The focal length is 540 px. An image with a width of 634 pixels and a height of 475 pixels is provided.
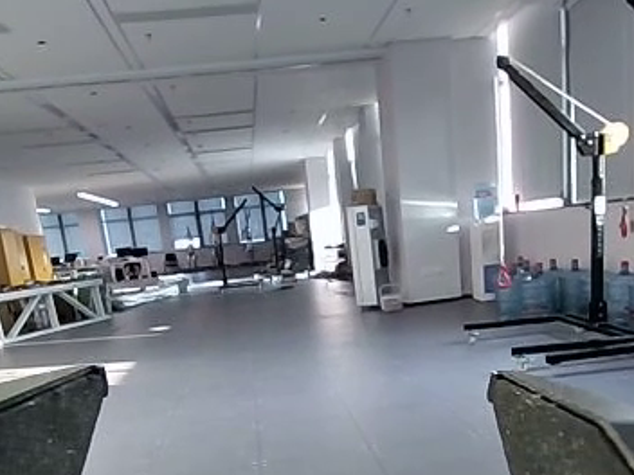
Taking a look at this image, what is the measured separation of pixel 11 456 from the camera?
65mm

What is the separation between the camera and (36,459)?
0.070 meters

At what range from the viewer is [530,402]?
0.080m

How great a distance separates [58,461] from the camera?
0.248 ft

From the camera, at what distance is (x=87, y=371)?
0.288 feet

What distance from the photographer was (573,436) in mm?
68
